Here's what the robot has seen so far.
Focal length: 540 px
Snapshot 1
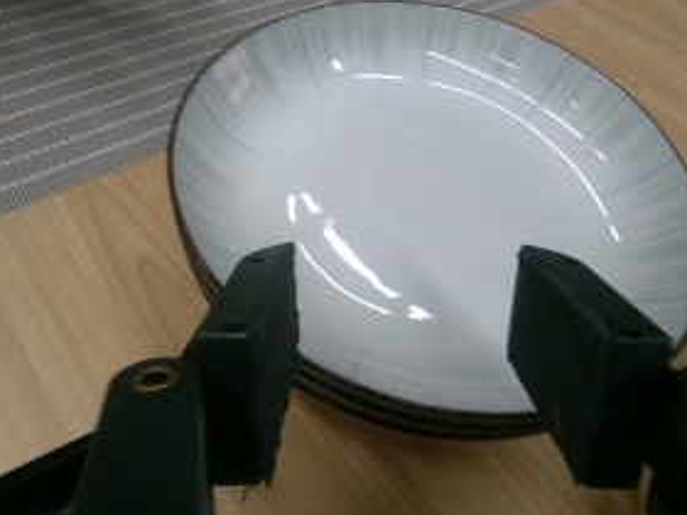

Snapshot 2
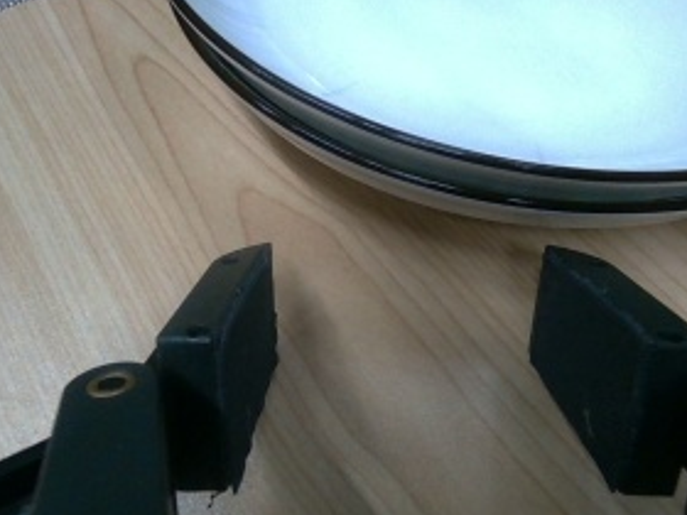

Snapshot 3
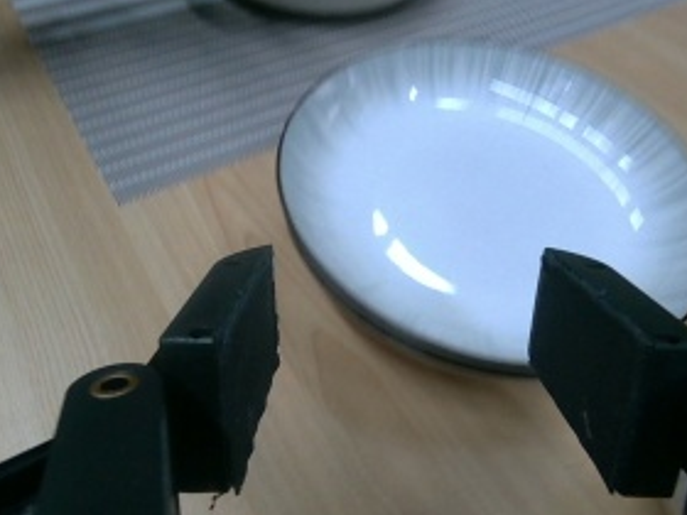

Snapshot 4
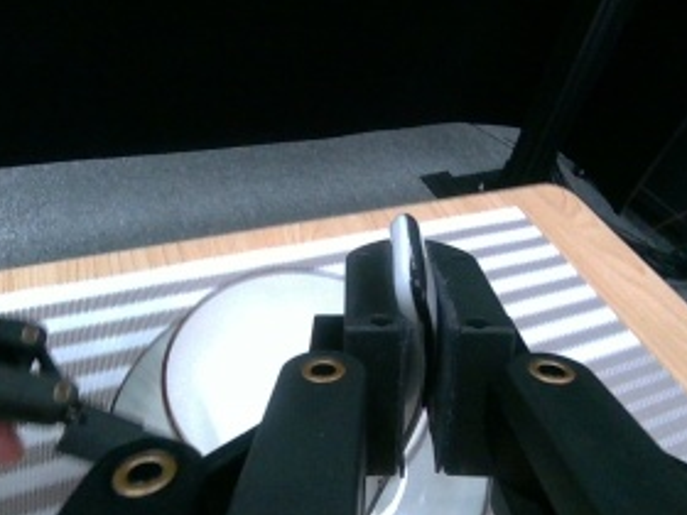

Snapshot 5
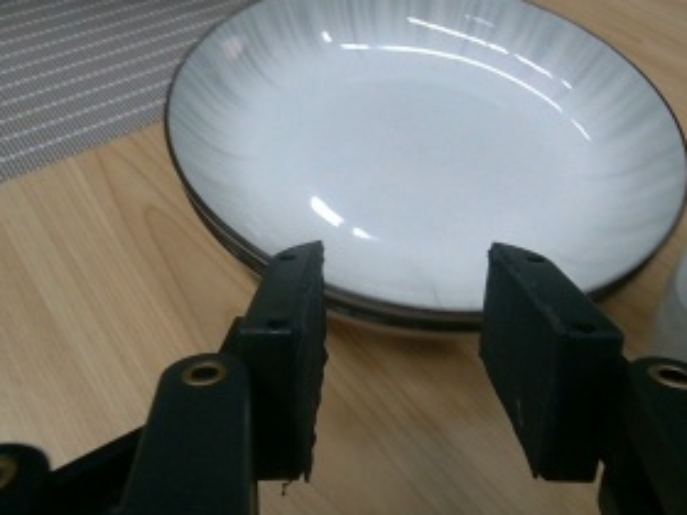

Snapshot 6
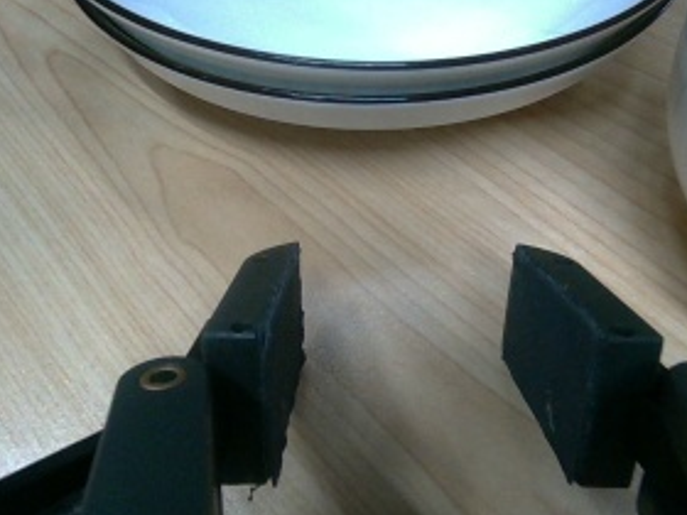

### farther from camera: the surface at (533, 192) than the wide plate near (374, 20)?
No.

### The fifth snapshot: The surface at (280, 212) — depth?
Roughly 18.6 centimetres.

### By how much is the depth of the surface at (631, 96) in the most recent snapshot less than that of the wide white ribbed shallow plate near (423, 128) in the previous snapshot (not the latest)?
7.6 centimetres.

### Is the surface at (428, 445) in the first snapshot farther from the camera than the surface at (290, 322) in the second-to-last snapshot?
Yes.

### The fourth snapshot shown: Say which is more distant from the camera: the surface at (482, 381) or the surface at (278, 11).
The surface at (278, 11).

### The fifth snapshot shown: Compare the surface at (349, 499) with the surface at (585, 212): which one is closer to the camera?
The surface at (349, 499).

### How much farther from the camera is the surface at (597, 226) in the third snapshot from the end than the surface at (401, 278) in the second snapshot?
33.7 centimetres.

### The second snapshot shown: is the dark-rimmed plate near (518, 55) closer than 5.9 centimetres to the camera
No.

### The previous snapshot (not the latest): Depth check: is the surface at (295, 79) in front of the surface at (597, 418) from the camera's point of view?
No.

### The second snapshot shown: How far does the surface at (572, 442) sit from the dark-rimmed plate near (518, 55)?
Roughly 9.6 centimetres.

